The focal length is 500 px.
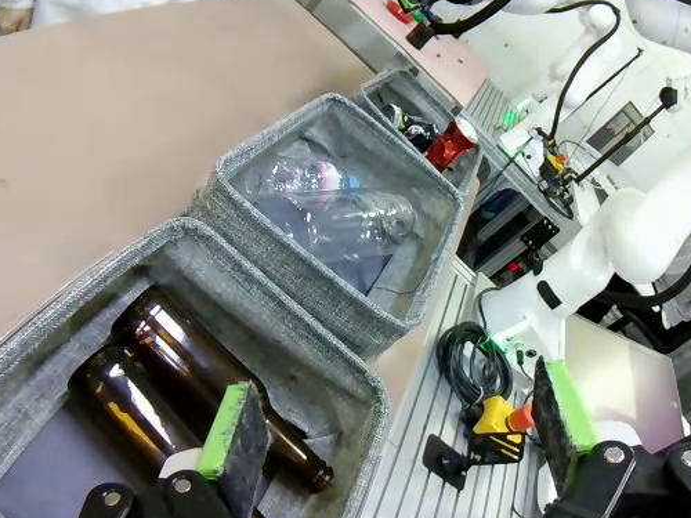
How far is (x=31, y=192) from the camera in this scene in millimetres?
366

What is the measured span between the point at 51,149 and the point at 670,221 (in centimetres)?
83.5

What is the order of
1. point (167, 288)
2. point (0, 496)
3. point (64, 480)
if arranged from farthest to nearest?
point (167, 288), point (64, 480), point (0, 496)

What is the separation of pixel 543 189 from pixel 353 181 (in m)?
1.424

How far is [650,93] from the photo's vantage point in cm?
250.4

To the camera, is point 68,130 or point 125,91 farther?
point 125,91

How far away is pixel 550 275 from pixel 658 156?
2.635 meters

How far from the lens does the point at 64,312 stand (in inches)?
10.29

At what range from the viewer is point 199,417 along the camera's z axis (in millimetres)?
320

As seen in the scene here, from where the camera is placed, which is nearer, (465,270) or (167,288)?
(167,288)

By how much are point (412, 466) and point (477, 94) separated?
1992 mm

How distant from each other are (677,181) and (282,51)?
0.690 metres

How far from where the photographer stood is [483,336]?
34.84 inches

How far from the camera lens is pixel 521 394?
877 mm

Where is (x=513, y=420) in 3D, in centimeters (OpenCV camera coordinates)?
(25.8, 25.2, 72.1)

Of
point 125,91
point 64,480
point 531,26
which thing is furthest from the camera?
point 531,26

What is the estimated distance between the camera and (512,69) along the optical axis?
2.939m

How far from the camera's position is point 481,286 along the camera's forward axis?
104.4 cm

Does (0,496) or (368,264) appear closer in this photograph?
(0,496)

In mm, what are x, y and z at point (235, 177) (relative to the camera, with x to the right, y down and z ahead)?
(-102, -75, 453)

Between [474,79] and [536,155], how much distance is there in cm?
51.7

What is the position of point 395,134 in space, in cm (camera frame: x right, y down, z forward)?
(6.8, -17.0, 66.9)

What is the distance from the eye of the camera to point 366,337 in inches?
16.27
